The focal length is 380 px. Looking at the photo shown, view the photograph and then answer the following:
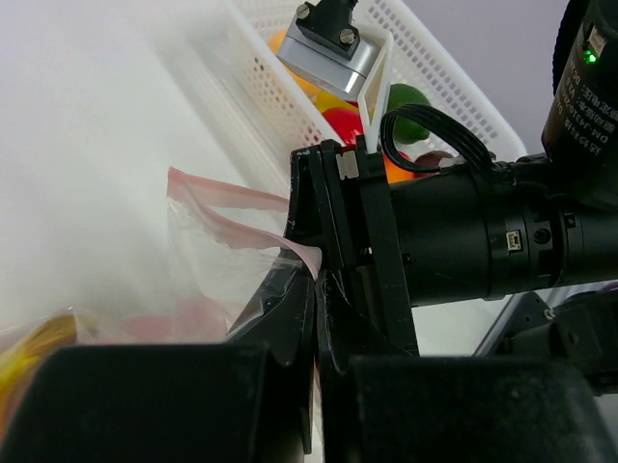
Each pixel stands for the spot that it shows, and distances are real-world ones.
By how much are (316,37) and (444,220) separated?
0.290ft

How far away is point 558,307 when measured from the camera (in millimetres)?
377

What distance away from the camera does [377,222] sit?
138 millimetres

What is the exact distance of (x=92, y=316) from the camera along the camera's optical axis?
29.0cm

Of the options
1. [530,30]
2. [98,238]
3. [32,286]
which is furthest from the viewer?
[530,30]

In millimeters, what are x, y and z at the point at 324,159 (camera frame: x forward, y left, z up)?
(141, -4, 27)

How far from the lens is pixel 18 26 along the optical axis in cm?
37.1

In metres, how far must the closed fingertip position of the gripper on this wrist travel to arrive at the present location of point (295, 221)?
0.026

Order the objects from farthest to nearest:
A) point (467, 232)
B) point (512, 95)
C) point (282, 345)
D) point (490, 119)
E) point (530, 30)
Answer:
point (512, 95), point (530, 30), point (490, 119), point (467, 232), point (282, 345)

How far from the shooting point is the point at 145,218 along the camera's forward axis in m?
0.340

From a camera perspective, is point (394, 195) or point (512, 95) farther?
point (512, 95)

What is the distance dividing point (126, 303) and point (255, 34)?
265 millimetres

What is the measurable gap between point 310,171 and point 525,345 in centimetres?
38.5

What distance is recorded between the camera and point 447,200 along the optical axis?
14.7 centimetres

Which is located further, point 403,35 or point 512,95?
point 512,95

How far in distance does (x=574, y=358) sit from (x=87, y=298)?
0.429 meters

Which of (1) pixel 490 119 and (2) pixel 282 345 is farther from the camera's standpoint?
(1) pixel 490 119

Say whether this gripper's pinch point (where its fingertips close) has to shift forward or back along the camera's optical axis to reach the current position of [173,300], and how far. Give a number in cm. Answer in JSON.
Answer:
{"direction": "forward", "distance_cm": 16.9}

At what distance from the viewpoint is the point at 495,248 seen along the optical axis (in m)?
0.140

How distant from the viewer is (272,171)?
1.380ft

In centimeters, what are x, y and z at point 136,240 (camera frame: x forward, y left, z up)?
(32.9, 15.5, -0.7)

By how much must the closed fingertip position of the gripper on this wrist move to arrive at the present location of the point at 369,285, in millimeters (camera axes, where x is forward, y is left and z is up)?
(-6, -20, -1)

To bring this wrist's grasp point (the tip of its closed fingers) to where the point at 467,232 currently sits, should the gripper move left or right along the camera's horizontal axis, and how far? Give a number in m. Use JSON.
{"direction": "right", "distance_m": 0.057}

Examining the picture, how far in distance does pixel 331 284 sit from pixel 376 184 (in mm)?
39

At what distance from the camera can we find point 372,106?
0.153m

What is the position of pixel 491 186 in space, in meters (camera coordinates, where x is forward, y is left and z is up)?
(0.144, -0.068, 0.017)

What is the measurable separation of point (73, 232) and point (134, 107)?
0.149 m
